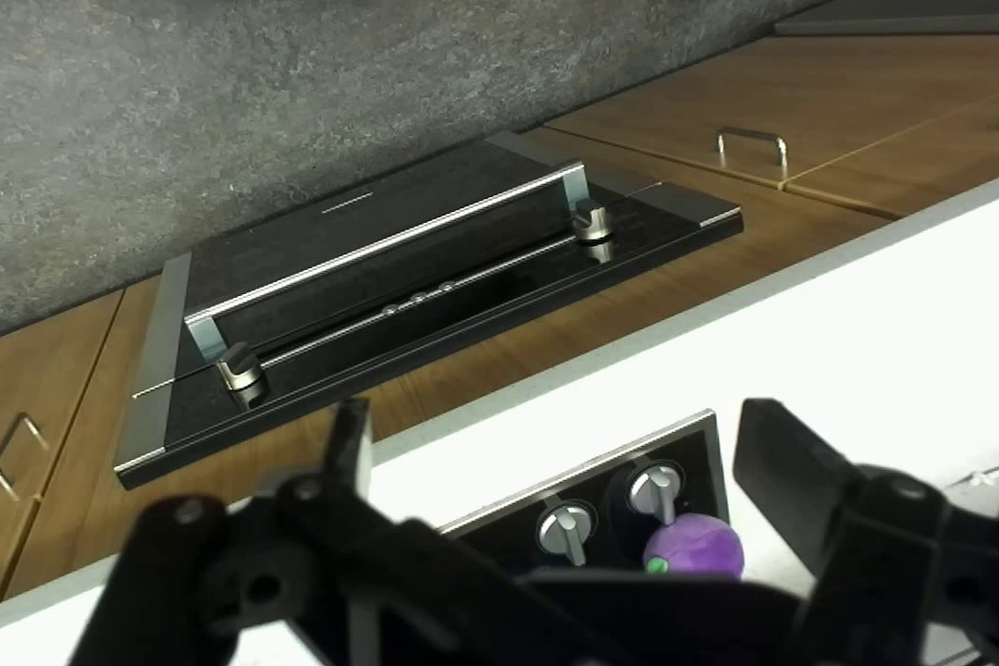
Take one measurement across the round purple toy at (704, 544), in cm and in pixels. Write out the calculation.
Actual span ≈ 6.6 cm
Edges: (648, 541), (741, 546)
Span in the image = √((741 - 648)² + (546 - 541)²) = 93 px
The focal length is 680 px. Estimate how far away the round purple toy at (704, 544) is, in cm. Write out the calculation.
Depth = focal length · actual span / span in the image = 680 · 6.6 / 93 = 48.3 cm
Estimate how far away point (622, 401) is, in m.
0.491
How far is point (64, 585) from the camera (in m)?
0.455
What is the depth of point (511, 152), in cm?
95.1
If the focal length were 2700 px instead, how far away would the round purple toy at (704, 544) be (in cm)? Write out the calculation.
Depth = focal length · actual span / span in the image = 2700 · 6.6 / 93 = 191.6 cm
